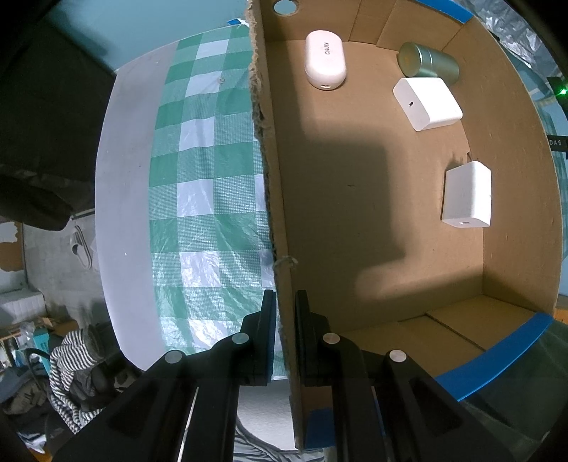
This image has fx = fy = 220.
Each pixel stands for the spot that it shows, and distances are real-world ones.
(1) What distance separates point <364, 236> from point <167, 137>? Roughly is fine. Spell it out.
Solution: eight inches
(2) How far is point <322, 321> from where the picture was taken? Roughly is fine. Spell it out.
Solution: four inches
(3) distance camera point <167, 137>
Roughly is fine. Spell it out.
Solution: seven inches
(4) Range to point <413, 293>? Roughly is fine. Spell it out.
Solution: seven inches
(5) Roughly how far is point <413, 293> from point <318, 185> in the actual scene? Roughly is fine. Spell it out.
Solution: five inches
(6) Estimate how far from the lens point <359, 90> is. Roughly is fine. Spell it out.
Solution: six inches
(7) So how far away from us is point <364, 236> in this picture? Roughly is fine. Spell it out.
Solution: six inches
